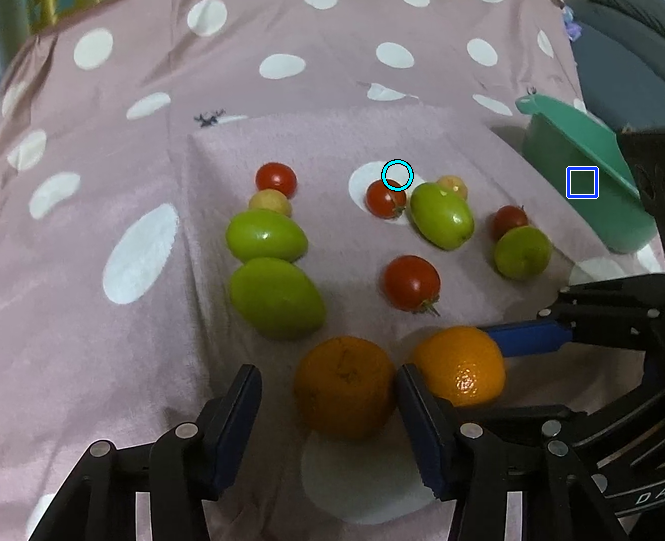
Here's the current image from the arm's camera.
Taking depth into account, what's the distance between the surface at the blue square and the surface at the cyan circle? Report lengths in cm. The surface at the cyan circle lies at a distance from the surface at the blue square of about 16.4 cm.
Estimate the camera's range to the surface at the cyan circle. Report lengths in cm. Relative to the camera, the surface at the cyan circle sits at a depth of 24.5 cm.
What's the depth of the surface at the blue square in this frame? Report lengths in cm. The depth at the surface at the blue square is 18.8 cm.
